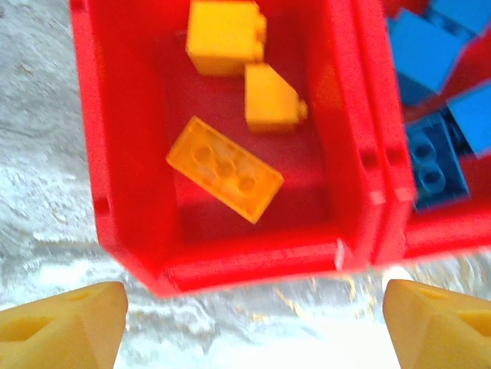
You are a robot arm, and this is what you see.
Query: What translation of the gripper, in its own frame, lands the fingertips on the yellow lego at pixel (212, 161), in cm? Just the number. Count right and up and forward as positive.
Result: -2.5, +0.7, +9.9
Query: how far is the orange-yellow lego at pixel (275, 109) in front of gripper along the direction its pointing
Measure in cm. Just the number.
Result: 10.1
Query: gripper to the orange-yellow lego at pixel (275, 109): go left or go right?
Result: right
Query: How much higher or lower than the tool line is the orange-yellow lego at pixel (275, 109), as seen by the wrist camera, in cm? Just the number. Count up as positive.
Result: +3.7
